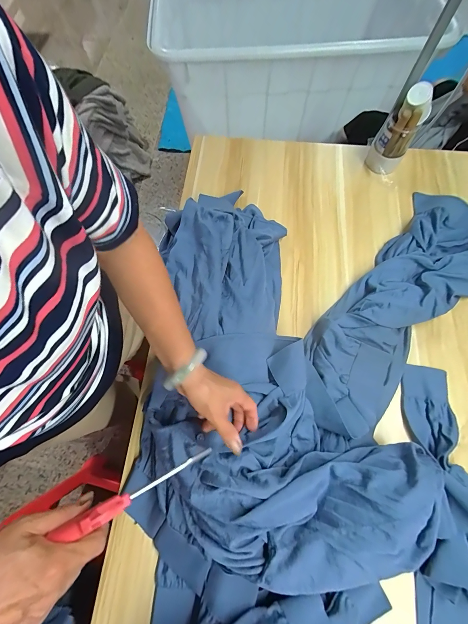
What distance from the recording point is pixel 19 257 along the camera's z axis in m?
0.193

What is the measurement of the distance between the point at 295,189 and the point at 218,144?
24.9 cm

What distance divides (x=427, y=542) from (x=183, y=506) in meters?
0.338

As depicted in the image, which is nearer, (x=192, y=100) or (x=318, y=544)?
(x=318, y=544)

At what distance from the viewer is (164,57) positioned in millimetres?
805

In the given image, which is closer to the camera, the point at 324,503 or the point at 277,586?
the point at 277,586

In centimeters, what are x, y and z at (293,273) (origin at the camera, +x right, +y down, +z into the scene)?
(13.7, -8.8, 61.6)

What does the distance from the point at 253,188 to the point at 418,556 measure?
2.482 feet

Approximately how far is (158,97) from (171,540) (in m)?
2.302

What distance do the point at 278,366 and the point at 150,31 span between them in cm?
101.1

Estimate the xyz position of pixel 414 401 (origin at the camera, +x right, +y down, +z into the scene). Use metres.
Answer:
(0.340, 0.168, 0.503)

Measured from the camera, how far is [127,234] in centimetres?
33.2

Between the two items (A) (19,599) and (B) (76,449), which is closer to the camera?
(A) (19,599)

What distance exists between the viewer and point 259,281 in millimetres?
505

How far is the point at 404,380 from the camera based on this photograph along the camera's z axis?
1.691ft

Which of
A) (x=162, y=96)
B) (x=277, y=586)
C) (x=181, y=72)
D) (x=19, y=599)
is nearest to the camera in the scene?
(x=19, y=599)

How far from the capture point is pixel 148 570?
17.60 inches

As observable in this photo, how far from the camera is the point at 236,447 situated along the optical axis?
0.342m

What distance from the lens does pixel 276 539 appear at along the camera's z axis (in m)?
0.359

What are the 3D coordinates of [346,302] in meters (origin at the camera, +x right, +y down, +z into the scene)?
(0.239, -0.019, 0.567)

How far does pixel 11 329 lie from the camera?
0.193 metres

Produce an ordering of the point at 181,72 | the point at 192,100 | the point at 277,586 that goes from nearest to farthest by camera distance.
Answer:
the point at 277,586, the point at 181,72, the point at 192,100

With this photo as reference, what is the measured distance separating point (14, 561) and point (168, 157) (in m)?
1.816
